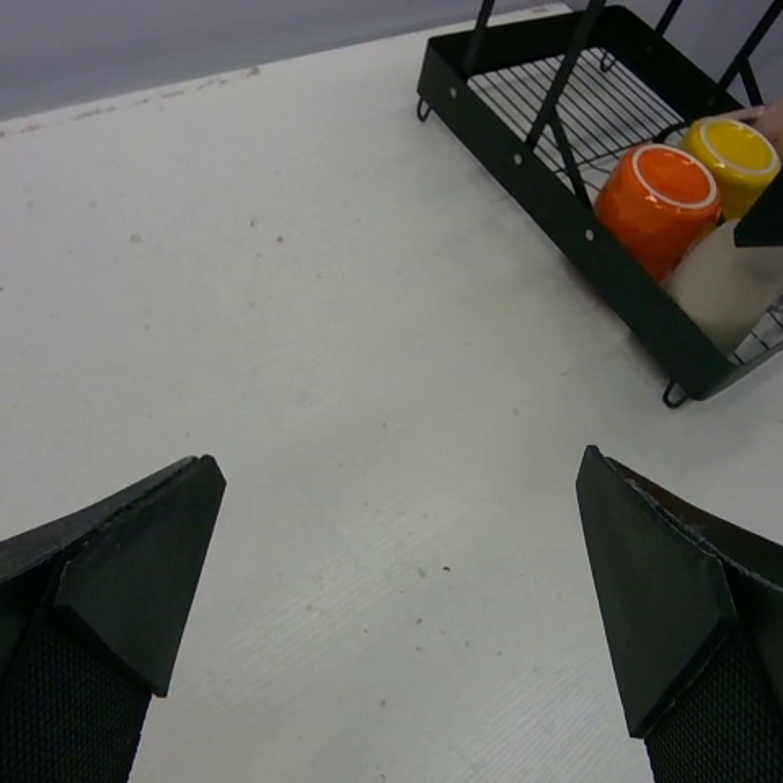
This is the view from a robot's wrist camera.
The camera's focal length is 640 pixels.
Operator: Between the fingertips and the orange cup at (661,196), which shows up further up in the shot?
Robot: the orange cup at (661,196)
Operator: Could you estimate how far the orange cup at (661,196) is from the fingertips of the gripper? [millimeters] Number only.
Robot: 401
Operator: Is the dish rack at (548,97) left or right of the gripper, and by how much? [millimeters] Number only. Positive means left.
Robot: -106
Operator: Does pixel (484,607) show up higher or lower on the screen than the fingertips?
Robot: lower
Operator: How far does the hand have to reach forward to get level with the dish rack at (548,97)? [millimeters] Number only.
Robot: 418
